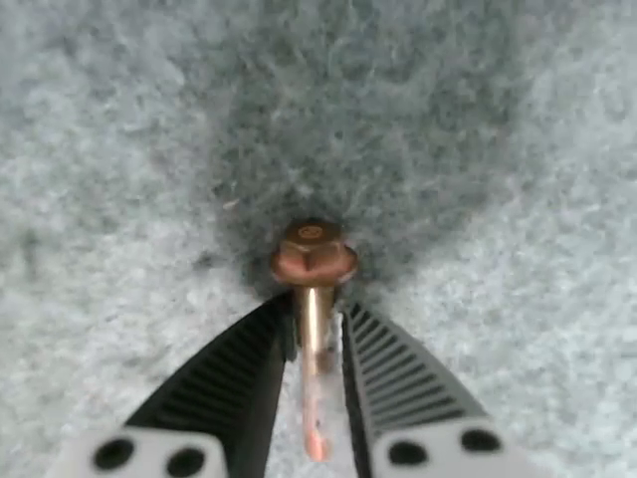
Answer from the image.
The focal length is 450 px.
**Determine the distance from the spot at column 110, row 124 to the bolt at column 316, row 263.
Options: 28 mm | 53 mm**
53 mm

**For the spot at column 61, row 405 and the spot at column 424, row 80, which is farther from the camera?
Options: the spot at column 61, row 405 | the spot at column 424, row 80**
the spot at column 61, row 405

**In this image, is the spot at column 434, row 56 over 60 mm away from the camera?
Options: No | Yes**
Yes

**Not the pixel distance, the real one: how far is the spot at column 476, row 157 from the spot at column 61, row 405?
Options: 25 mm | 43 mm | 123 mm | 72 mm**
123 mm

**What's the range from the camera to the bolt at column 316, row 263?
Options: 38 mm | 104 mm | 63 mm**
104 mm

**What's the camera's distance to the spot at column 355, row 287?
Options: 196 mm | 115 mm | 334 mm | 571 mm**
115 mm

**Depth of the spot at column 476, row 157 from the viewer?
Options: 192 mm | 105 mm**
105 mm

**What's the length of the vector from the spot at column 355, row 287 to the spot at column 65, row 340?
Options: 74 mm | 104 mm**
74 mm

